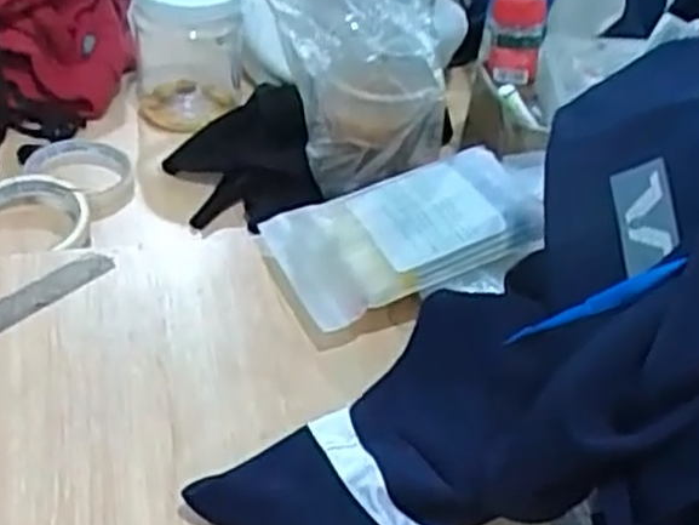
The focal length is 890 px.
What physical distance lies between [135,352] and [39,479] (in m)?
0.109

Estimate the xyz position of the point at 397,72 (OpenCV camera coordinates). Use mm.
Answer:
(35, -137, 652)

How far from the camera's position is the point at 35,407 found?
0.496m

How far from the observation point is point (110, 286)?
588 mm

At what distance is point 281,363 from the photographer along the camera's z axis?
21.84 inches

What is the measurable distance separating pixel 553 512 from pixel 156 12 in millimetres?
565

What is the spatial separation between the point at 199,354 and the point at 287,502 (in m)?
0.129

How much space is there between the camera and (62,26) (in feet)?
2.630

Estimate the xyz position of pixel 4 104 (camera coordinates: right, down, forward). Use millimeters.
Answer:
(-299, -136, 767)

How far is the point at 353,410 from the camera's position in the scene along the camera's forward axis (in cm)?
50.2

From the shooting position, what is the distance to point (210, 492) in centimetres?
45.5

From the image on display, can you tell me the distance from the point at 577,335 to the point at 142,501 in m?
0.238

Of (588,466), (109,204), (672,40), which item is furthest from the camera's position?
(109,204)

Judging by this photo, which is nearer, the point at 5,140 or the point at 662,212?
the point at 662,212

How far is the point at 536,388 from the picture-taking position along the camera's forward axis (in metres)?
0.432

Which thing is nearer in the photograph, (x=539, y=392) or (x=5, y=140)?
(x=539, y=392)

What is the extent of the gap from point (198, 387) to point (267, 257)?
12.9cm

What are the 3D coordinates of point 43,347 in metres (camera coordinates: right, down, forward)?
(-0.188, 0.052, 0.538)

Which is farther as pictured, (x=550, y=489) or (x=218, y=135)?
(x=218, y=135)

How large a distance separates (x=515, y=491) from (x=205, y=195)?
0.416 metres

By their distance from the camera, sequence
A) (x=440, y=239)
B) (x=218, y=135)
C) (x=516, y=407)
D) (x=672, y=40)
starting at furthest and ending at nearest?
1. (x=218, y=135)
2. (x=440, y=239)
3. (x=672, y=40)
4. (x=516, y=407)

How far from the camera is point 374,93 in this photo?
0.664 metres

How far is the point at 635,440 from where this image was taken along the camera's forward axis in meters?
0.389
